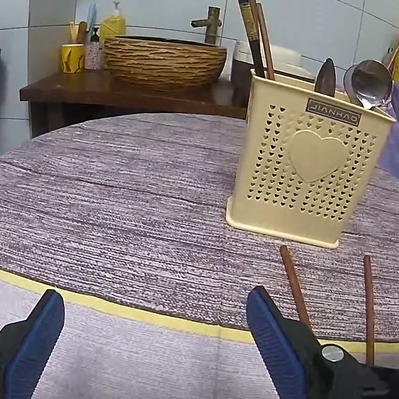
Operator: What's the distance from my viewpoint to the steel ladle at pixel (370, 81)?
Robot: 27.3 centimeters
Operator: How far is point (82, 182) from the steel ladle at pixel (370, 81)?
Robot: 34.3 centimeters
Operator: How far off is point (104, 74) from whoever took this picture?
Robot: 97.5 centimeters
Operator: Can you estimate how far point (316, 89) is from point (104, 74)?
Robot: 88.4 centimeters
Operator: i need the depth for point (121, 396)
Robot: 15.4 centimeters
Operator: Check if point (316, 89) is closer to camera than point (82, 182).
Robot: yes
